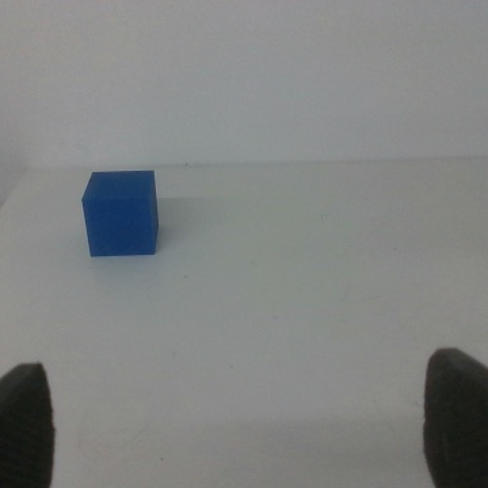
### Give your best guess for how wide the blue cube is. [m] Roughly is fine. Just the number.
0.05

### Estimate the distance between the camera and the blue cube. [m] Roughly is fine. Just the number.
0.47

